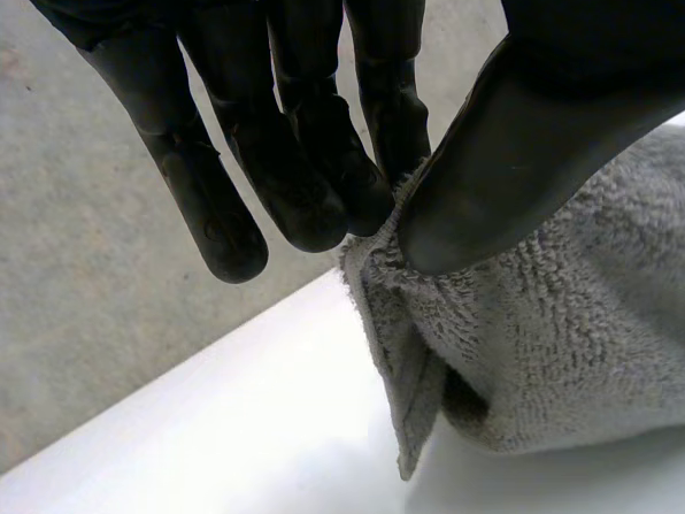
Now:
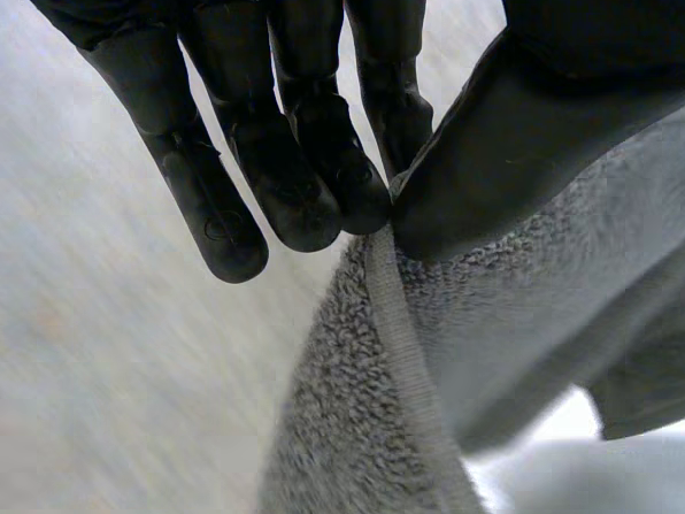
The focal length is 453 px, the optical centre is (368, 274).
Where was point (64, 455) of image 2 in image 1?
[46, 185]
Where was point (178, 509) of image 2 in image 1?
[153, 238]
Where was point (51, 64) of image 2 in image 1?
out of view
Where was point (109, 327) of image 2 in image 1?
[66, 71]
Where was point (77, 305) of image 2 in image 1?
[28, 44]
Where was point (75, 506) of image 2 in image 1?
[64, 226]
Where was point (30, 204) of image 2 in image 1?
out of view
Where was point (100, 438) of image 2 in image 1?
[76, 173]
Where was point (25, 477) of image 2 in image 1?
[16, 199]
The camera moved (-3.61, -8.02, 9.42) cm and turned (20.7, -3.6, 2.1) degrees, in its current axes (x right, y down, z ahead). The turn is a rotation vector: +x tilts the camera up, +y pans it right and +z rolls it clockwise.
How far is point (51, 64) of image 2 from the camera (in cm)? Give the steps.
In image 1: out of view, so can't triangulate
Estimated depth ≈ 52.8 cm
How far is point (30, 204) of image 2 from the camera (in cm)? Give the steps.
In image 1: out of view, so can't triangulate
Estimated depth ≈ 48.7 cm
